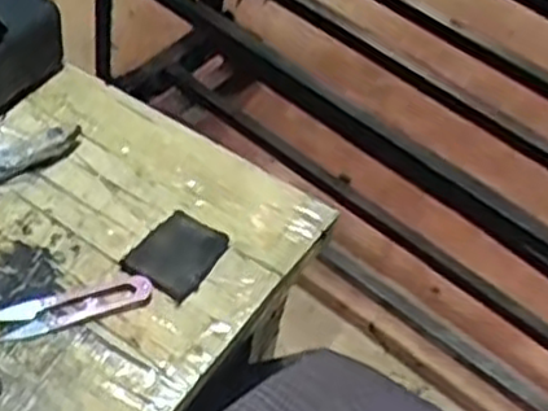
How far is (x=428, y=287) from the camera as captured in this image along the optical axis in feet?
3.999

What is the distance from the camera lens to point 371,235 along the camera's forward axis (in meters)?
1.208

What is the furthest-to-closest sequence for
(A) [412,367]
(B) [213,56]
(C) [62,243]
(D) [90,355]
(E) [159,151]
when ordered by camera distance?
1. (B) [213,56]
2. (A) [412,367]
3. (E) [159,151]
4. (C) [62,243]
5. (D) [90,355]

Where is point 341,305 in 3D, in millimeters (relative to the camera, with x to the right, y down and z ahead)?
(89, 134, 1188)

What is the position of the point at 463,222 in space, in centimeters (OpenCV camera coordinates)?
(25.4, 2.3, 122.3)

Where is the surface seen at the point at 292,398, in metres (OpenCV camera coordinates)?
(0.012, 0.125, 0.570)

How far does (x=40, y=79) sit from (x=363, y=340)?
66.1 cm

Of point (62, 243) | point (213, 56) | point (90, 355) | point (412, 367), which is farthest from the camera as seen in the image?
point (213, 56)

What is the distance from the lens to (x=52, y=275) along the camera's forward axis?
560 millimetres

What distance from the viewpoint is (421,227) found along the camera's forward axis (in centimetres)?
128.5

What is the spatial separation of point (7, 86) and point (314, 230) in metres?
0.246

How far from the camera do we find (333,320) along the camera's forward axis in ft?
3.877

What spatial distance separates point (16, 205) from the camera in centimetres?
59.3

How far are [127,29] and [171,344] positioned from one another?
1079 mm

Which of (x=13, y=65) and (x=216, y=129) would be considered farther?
(x=216, y=129)

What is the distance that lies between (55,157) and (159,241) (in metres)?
0.111

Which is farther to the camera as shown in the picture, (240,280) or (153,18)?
(153,18)

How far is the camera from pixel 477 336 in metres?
1.242

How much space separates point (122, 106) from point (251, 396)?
0.242 meters

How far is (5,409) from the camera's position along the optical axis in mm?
493

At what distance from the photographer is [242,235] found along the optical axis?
0.600 m

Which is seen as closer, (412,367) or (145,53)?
(412,367)

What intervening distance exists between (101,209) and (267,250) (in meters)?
0.118
